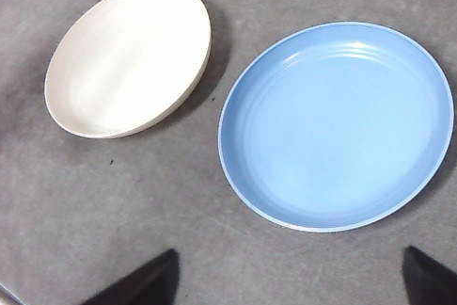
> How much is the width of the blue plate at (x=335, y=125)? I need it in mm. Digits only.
199
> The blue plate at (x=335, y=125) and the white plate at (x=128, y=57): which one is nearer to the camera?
blue plate
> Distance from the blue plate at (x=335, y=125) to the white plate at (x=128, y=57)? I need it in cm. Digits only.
26.1
